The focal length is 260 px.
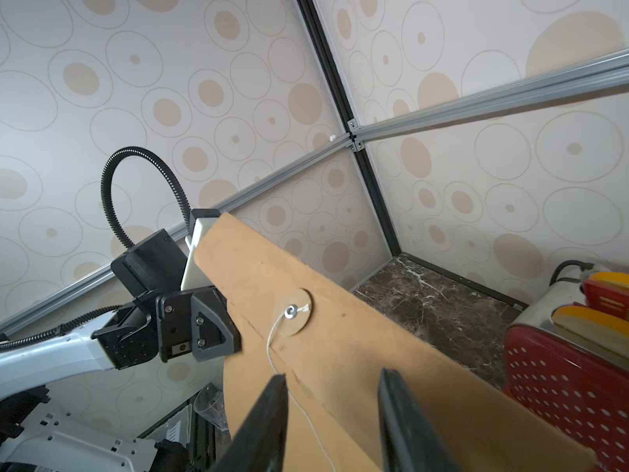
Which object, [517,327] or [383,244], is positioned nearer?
[517,327]

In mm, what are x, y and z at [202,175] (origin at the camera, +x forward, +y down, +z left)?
(716, -149, 289)

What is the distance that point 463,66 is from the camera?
44.0cm

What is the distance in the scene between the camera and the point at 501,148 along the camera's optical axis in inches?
17.95

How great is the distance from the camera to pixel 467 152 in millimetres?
523

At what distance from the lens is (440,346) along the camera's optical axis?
1.848 ft

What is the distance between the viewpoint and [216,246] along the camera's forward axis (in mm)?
220

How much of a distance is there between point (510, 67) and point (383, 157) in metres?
0.413

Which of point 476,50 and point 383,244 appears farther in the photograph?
point 383,244

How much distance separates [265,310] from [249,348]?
0.096m

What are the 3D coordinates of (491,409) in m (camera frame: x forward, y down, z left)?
(0.078, 0.050, -0.056)

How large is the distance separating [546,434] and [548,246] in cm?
55.2

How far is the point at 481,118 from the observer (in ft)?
1.511

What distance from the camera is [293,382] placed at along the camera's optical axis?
0.651 feet

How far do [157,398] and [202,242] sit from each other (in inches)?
30.46

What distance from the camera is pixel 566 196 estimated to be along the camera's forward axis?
402mm

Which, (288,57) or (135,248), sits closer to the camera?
(135,248)

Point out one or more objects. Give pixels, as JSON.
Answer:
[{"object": "string", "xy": [268, 345]}]
